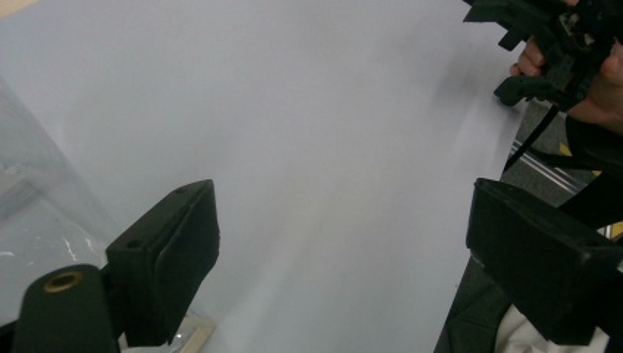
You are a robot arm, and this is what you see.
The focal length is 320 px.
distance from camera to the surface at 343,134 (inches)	13.4
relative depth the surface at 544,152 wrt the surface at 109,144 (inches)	42.6
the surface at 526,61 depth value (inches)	13.7
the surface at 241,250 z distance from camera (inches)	10.6
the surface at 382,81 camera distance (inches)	15.2
